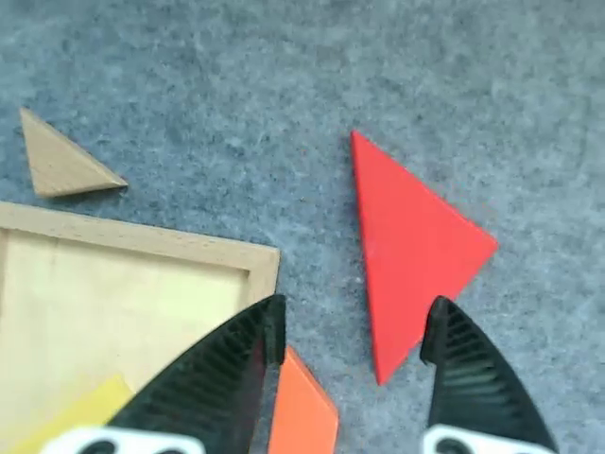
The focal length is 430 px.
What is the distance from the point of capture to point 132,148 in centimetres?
17.0

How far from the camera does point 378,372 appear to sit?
0.531 feet

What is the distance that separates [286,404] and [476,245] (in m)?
0.093

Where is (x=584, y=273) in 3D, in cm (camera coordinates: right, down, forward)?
(10.2, 1.7, 16.1)

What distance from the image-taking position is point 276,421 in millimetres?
162

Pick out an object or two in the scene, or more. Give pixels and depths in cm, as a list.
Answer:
- red triangle (406,246): 15.8 cm

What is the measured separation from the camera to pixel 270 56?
0.541 ft

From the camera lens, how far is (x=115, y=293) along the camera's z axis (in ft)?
0.558

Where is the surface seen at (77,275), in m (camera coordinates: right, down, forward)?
(-0.094, 0.019, 0.170)

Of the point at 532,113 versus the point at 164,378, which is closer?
the point at 164,378

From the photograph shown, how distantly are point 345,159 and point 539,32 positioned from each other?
85mm

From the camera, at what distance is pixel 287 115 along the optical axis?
166 millimetres

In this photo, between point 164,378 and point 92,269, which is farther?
point 92,269

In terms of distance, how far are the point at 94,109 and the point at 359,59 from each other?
106mm

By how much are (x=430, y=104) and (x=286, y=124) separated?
5.5 cm

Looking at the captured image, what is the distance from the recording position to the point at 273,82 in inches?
6.51

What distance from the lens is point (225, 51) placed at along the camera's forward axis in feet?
0.544
